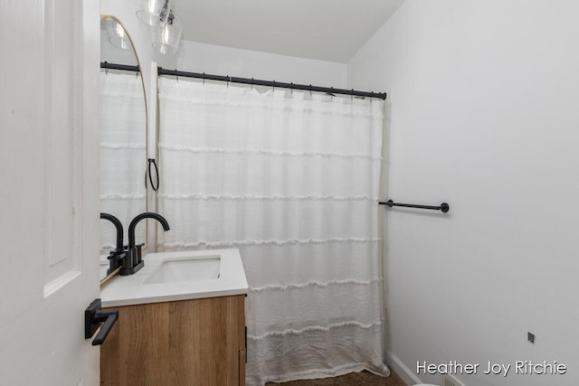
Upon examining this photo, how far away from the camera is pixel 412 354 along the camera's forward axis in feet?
5.32

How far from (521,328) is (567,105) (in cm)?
85

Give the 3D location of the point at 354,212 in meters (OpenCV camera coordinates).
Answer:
(0.45, 0.14, 1.82)

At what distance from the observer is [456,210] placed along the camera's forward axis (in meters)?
1.31

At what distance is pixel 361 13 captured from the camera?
1.80 meters

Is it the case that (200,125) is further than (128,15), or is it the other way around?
(200,125)

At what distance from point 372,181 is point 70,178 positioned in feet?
5.53

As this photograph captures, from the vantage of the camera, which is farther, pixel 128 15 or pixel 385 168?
pixel 385 168

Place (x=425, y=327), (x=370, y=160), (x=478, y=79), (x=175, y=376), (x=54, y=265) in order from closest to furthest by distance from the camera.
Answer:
(x=54, y=265) → (x=175, y=376) → (x=478, y=79) → (x=425, y=327) → (x=370, y=160)

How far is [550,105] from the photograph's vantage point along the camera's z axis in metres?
0.93

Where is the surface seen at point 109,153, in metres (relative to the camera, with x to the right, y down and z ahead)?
(-0.74, -0.16, 1.06)

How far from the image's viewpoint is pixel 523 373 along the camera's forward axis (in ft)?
3.35

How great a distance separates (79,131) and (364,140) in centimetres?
164

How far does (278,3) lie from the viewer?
1.73 meters

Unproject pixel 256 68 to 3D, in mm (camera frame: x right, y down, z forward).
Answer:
(-293, -1109, 2301)

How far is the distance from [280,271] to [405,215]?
905 mm

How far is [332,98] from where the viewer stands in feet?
5.89

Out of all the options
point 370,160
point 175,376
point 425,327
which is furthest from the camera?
point 370,160

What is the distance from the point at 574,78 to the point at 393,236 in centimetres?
119

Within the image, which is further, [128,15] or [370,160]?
[370,160]

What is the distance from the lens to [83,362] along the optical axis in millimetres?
554

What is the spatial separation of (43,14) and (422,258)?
5.80ft

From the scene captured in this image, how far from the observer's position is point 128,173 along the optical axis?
121cm
